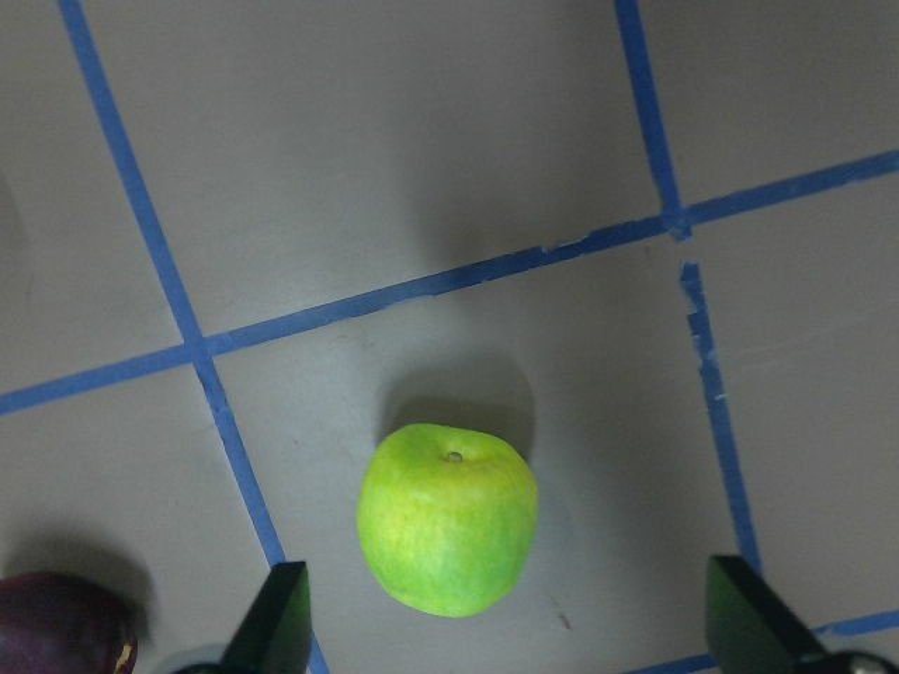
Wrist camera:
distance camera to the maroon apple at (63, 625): 0.310 m
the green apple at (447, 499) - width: 0.074 m
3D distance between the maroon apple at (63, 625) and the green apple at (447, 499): 0.204 m
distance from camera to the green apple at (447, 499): 0.259 m
